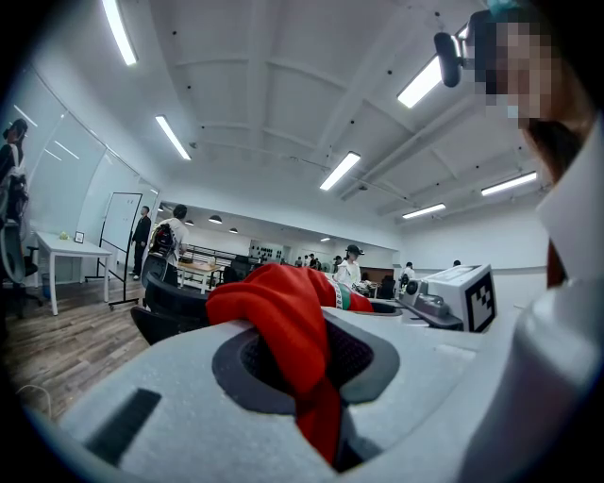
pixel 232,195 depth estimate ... 381 cm
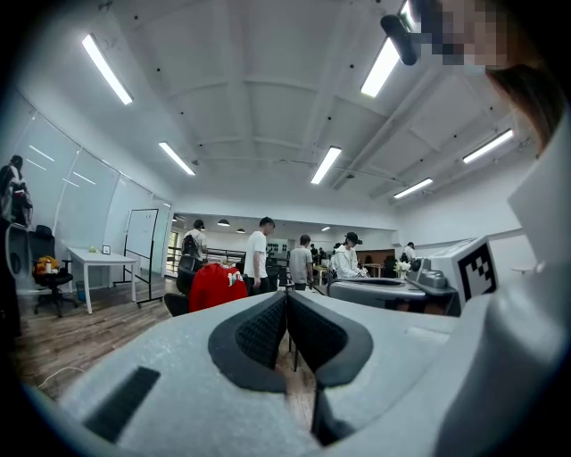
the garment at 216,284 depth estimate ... 44 cm
